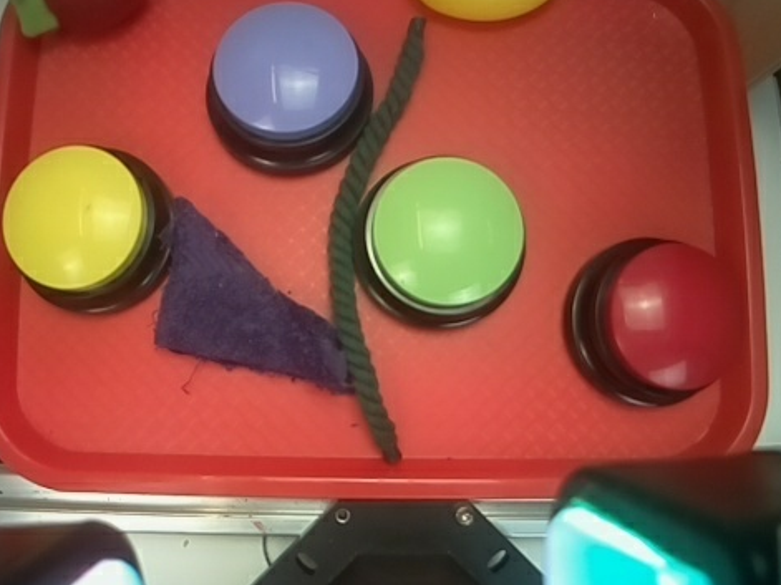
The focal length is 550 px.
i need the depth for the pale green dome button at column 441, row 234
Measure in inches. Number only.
10.3
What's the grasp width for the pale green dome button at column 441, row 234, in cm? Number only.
7.9
